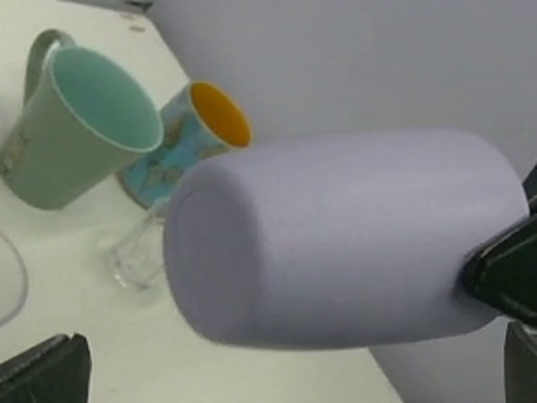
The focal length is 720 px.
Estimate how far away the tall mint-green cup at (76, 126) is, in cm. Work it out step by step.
Physical span ≈ 13.8 cm
Opposite edges: (31, 205), (113, 63)
Span in the image = √((113 - 31)² + (205 - 63)²) = 164 px
Depth = focal length · physical span / span in the image = 720 · 13.8 / 164 = 60.6 cm
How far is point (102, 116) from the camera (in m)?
0.617
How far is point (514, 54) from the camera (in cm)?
82.3
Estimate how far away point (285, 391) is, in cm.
72.2
